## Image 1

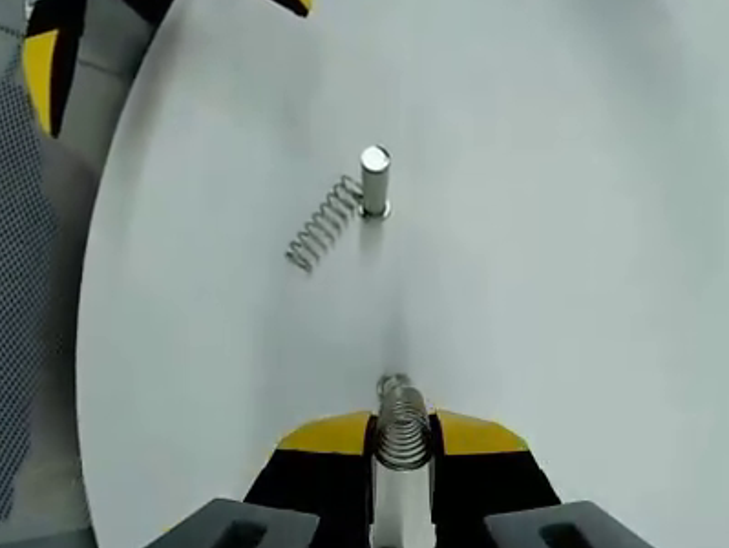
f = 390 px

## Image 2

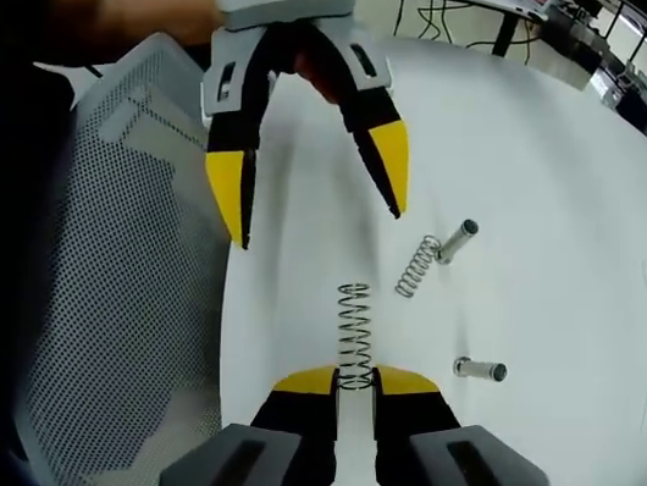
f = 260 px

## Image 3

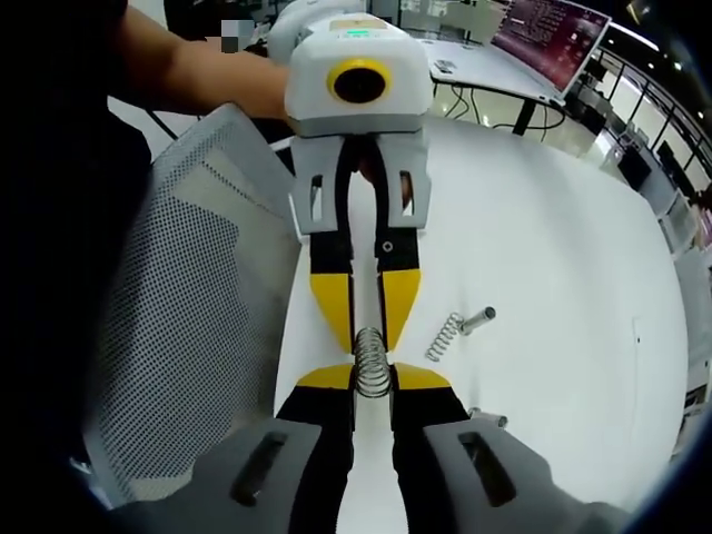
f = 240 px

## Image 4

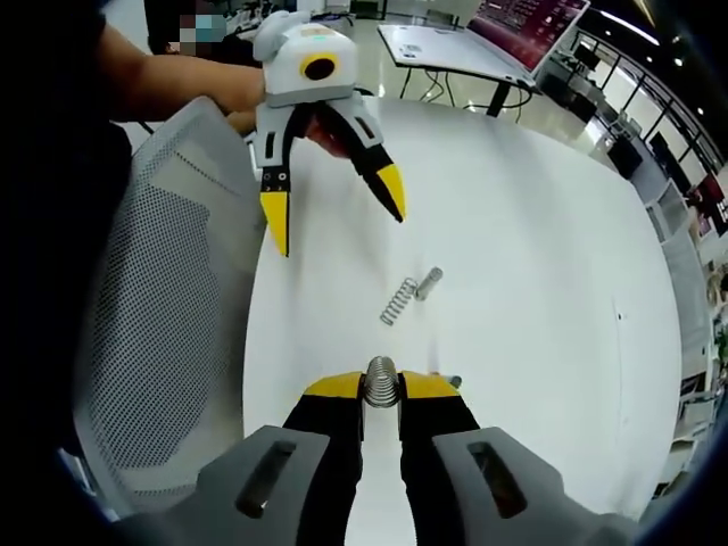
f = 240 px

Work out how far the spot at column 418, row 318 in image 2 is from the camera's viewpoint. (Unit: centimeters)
About 18.0 centimeters.
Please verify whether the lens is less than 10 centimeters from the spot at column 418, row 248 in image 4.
No.
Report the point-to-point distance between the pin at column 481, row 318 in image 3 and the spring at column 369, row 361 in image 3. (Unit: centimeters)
About 11.0 centimeters.
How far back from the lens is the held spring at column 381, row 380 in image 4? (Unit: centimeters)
About 10.9 centimeters.
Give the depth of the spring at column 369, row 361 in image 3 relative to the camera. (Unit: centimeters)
About 11.7 centimeters.
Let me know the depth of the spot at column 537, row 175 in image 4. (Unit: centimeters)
About 36.3 centimeters.
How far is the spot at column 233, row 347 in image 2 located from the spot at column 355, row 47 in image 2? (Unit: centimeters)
About 22.3 centimeters.
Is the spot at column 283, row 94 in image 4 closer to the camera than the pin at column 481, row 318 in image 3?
Yes.
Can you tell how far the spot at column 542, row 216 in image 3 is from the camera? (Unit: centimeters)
About 29.0 centimeters.
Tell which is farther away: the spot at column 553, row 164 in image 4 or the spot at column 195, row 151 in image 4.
The spot at column 553, row 164 in image 4.
